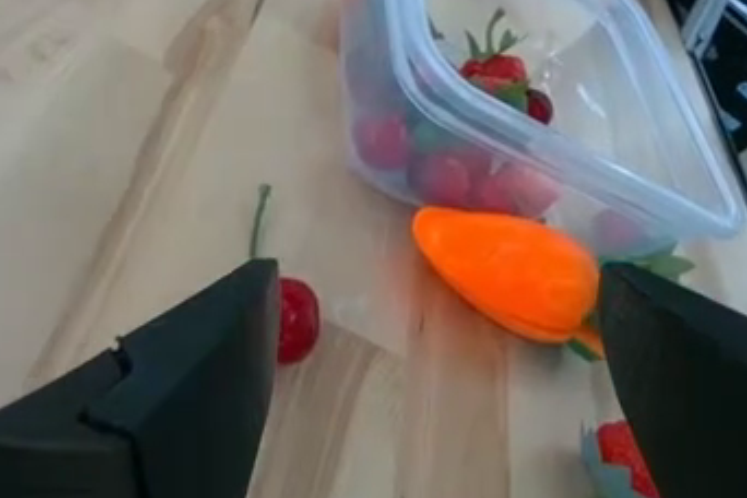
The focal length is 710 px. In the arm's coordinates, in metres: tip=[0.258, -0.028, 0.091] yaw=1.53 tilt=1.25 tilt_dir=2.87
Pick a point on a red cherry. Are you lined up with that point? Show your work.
Red cherry: at (300, 324)
Going straight down, the gripper lands at: (213, 474)
Gap right in the image ≈ 0.009 m
Gap up in the image ≈ 0.032 m
Image right, in the arm's axes = (cos(yaw), sin(yaw)) = (cos(1.53), sin(1.53)) = (0.041, 0.999)
Image up, in the arm's axes = (-sin(yaw), cos(yaw)) = (-0.999, 0.041)
Move = gap right × image right + gap up × image up = 0.009 × (0.041, 0.999) + 0.032 × (-0.999, 0.041) = (-0.032, 0.010) m
Target = tip + move = (0.258, -0.028) + (-0.032, 0.010) = (0.226, -0.018) m
Distance to move = √((-0.032)² + 0.010²) = 0.034 m
Lined up (within 0.02 m)? 0.034 ≥ 0.02, so no
